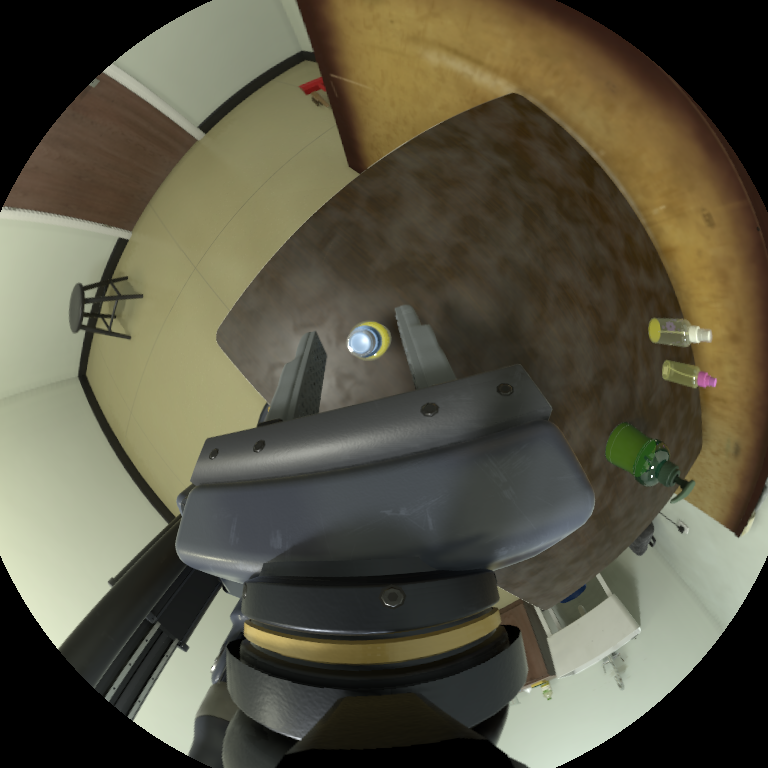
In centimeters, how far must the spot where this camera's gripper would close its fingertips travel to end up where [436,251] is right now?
15.2

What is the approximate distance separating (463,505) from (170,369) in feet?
5.304

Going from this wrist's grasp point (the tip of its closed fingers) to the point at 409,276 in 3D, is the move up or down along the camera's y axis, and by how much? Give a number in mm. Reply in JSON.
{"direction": "up", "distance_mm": 78}

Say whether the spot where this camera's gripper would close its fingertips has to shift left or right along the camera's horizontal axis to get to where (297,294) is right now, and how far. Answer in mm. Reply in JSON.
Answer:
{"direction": "left", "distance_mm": 79}

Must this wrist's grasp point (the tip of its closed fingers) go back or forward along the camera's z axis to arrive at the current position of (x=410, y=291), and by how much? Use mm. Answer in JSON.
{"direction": "forward", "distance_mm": 94}

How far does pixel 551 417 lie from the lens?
264 mm

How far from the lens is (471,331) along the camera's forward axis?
0.251m

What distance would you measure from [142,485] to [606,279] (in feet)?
8.618

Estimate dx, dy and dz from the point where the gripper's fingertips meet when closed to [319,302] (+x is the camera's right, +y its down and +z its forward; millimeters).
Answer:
(-53, -55, 101)

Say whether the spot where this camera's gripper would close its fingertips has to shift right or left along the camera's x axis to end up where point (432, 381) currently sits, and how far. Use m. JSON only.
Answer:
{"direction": "right", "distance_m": 0.032}

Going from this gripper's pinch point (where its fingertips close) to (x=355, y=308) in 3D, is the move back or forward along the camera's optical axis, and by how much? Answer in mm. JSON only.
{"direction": "forward", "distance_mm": 101}

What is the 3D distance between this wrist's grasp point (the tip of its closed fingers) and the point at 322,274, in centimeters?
13.7

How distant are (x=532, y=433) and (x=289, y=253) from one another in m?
0.285

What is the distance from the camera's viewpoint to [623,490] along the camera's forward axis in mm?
282

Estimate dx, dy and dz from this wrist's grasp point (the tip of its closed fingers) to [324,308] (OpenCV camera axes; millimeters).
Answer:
(-47, -48, 102)

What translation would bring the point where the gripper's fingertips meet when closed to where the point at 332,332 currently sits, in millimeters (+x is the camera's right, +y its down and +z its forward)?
(-39, -22, 107)

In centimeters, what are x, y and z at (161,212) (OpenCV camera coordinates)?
(-141.3, -108.9, 89.0)

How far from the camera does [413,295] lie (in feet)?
0.810

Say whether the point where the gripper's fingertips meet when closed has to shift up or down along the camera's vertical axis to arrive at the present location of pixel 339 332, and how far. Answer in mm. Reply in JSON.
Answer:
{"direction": "up", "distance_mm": 22}

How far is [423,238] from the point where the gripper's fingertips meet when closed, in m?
0.156
